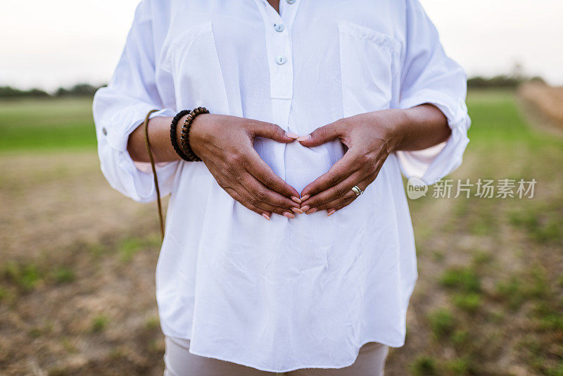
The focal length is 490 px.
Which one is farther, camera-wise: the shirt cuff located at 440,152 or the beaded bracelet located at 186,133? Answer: The shirt cuff
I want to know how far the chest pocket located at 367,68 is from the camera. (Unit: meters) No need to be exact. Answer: 0.68 m
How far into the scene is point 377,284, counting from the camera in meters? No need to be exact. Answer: 0.73 m
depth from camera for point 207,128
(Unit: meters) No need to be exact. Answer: 0.63 m
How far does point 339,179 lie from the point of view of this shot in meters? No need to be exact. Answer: 0.63 m
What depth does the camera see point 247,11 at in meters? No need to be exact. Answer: 0.65 m
